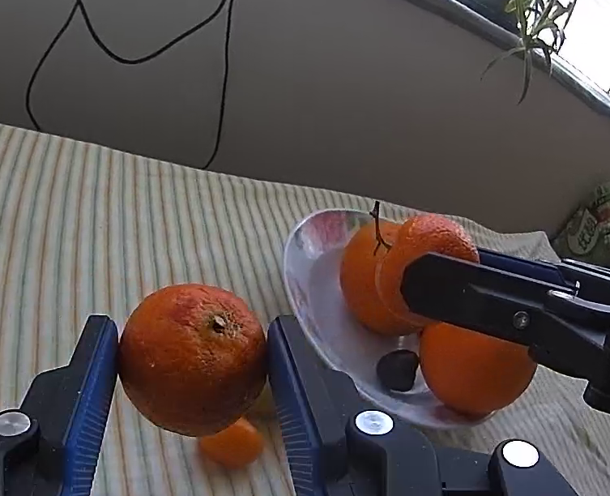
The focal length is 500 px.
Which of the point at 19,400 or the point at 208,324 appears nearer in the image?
the point at 208,324

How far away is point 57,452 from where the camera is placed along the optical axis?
6.7cm

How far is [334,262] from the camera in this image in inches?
13.23

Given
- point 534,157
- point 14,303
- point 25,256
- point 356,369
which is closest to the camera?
point 14,303

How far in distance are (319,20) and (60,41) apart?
28.4 centimetres

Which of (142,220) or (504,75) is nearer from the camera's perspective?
(142,220)

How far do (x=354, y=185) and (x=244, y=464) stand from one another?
0.53 m

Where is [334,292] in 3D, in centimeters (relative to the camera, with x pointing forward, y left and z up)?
(32.2, -2.0, -2.9)

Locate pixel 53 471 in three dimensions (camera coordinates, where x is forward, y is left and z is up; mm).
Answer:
(66, 37, -37)

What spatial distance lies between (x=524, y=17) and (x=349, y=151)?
0.954 feet

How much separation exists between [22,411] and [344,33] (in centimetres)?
54.5

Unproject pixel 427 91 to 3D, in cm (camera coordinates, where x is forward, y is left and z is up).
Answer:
(62.2, -16.8, 20.0)

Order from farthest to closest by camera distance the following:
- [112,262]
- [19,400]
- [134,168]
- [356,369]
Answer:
[134,168], [356,369], [112,262], [19,400]

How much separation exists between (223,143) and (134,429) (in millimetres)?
445

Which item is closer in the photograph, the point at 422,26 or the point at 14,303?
the point at 14,303

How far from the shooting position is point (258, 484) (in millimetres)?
210

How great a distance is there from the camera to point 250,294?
301mm

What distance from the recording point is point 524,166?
78.3 cm

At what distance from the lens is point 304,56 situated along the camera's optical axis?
1.773 feet

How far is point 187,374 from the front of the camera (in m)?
0.10

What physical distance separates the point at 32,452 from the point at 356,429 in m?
0.05

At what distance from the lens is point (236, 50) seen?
511 millimetres

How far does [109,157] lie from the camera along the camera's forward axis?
0.33m
